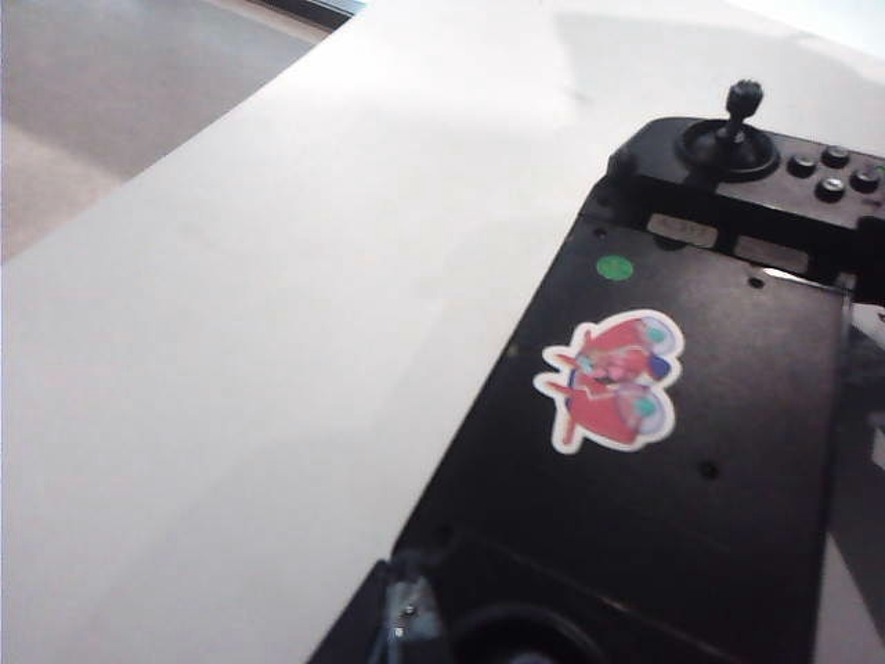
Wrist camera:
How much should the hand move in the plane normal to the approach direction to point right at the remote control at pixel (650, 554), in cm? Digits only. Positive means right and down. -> 4.9, 2.4
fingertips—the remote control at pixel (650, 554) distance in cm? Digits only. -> 6.1
